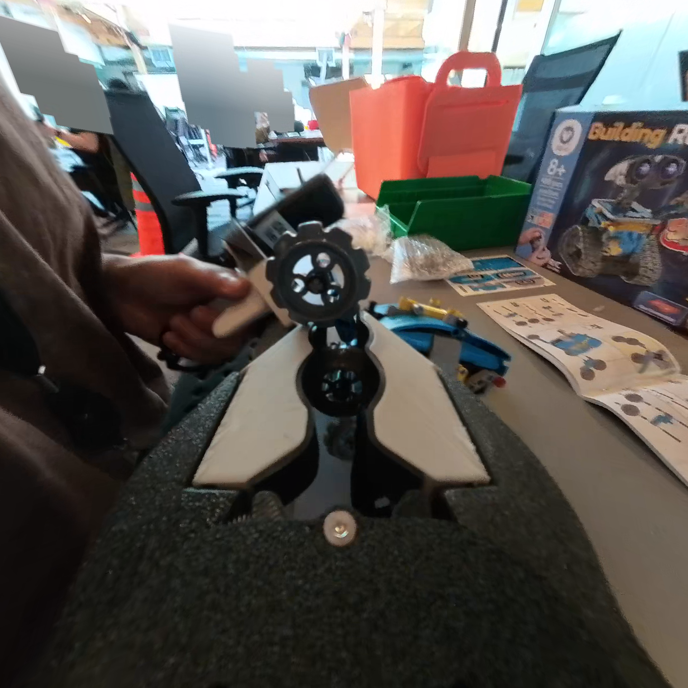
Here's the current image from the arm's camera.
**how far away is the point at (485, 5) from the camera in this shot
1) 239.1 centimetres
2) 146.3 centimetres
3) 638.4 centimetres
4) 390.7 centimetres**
4

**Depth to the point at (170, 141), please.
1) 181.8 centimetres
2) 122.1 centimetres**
2

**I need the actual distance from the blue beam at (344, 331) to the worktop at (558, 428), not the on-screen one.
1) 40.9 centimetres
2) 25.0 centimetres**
2

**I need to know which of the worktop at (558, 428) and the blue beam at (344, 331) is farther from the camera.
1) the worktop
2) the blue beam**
1

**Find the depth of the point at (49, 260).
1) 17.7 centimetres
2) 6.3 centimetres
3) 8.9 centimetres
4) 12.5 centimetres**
1

